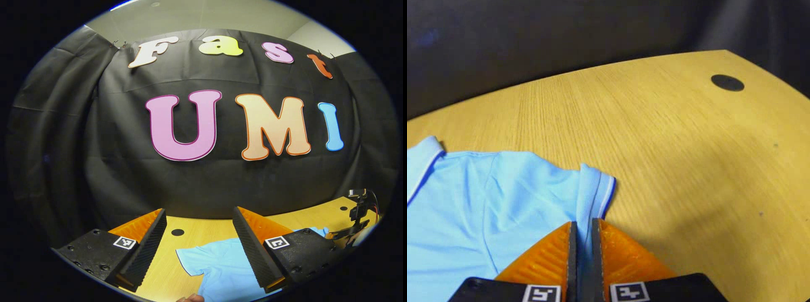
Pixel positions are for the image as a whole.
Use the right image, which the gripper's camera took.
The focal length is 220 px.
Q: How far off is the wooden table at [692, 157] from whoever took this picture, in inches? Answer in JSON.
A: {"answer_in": 7.6}
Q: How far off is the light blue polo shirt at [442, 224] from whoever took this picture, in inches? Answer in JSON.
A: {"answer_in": 5.7}
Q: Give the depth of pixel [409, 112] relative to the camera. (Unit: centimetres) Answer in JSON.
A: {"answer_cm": 26.8}
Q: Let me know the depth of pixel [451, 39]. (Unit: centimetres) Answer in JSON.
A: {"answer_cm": 21.3}
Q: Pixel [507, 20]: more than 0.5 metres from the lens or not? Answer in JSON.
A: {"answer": false}
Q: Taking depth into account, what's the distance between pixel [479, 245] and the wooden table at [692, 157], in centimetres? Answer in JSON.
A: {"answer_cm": 20.5}
